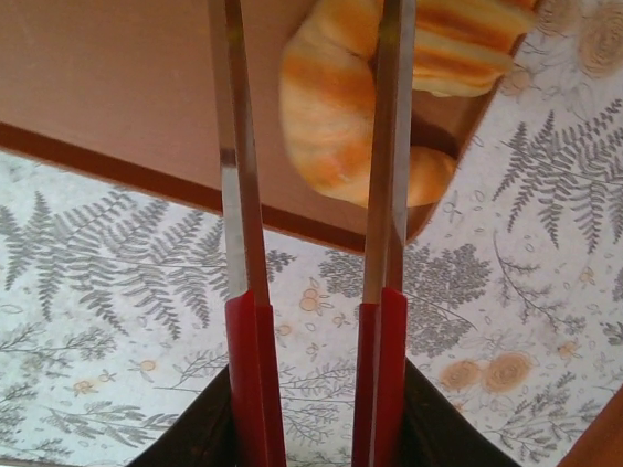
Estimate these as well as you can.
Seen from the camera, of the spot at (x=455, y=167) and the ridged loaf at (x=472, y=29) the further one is the spot at (x=455, y=167).
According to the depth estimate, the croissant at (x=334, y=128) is 187mm from the camera.
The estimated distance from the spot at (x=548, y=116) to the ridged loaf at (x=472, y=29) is 101mm.
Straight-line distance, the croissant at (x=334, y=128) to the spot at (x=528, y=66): 129mm.
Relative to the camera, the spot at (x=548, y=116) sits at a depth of 251mm.
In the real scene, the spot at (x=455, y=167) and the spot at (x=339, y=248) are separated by 77mm, point to point.
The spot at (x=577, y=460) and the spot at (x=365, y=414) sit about 452mm from each other.
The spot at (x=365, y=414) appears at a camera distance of 73mm.
